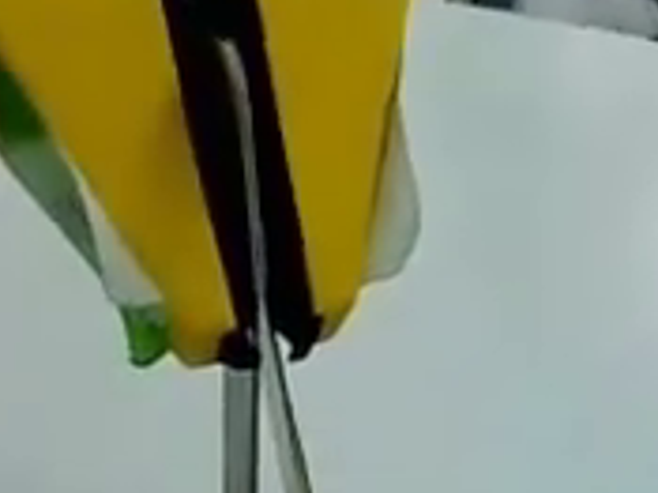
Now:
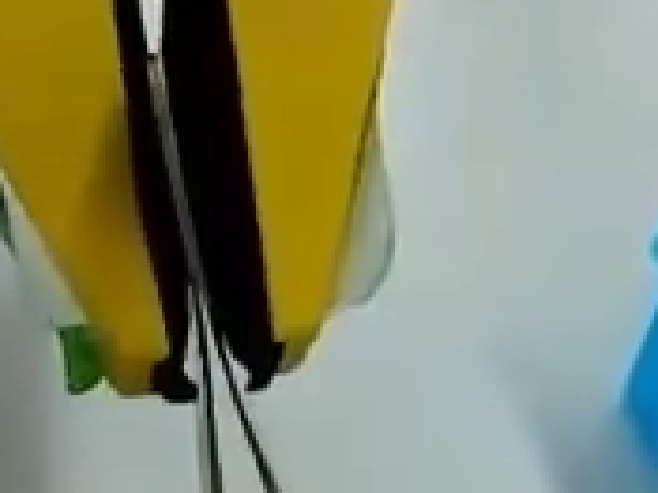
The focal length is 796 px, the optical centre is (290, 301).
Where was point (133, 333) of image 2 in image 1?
moved
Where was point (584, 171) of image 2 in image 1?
[467, 401]
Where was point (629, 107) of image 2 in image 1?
[529, 314]
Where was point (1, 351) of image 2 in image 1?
out of view
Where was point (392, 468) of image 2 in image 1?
out of view
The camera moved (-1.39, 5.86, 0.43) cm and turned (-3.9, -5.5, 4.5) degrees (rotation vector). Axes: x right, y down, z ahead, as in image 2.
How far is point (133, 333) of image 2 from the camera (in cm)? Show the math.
Match in image 1: it moved, so can't triangulate
Estimated depth ≈ 6.5 cm
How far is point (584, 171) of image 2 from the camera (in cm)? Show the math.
Match in image 1: (467, 401)
Lens distortion: too large to triangulate
Estimated depth ≈ 27.5 cm
